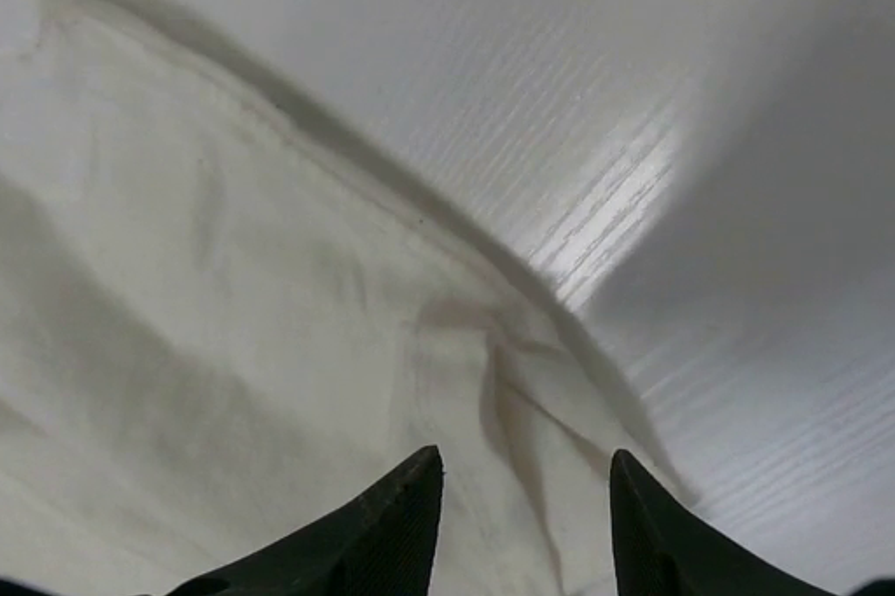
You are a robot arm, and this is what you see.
Determine the axial distance between the fingertips and the white cloth near <229, 329>. Use meters. Roughly is fine.
0.08 m in the pointing direction.
Exercise: find the lateral displacement from the fingertips to the white cloth near <229, 329>. Use meters. Roughly is fine.
For the white cloth near <229, 329>: 0.10 m left.
